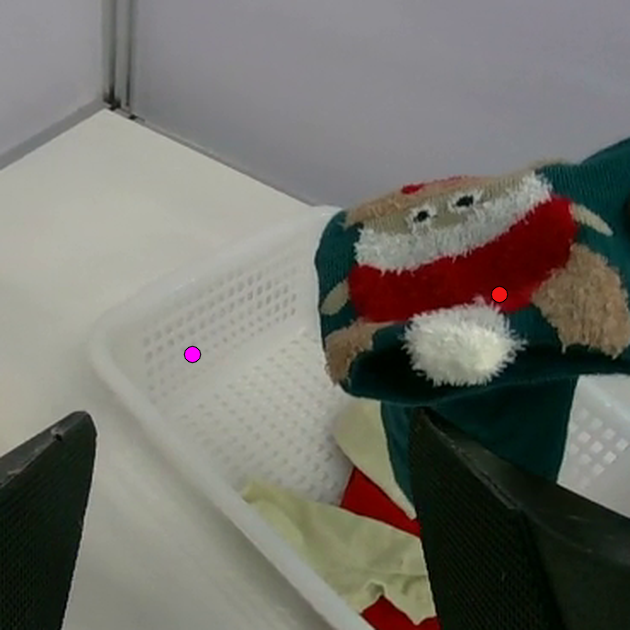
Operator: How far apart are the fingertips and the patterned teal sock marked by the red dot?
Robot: 6.1 centimetres.
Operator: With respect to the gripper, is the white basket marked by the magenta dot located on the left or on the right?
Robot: Left.
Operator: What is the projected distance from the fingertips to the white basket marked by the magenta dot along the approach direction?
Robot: 23.7 centimetres.
